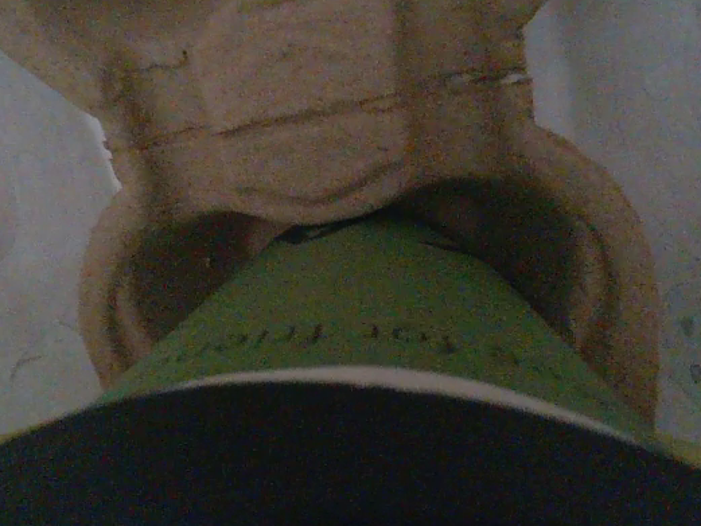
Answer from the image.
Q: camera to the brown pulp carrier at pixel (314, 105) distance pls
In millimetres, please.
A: 81
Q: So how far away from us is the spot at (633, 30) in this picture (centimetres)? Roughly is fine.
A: 11
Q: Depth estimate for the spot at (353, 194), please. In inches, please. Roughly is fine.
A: 3
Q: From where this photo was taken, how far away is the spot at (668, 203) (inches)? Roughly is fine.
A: 5
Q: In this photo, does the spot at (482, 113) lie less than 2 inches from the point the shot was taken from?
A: no
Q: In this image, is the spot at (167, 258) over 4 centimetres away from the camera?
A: yes
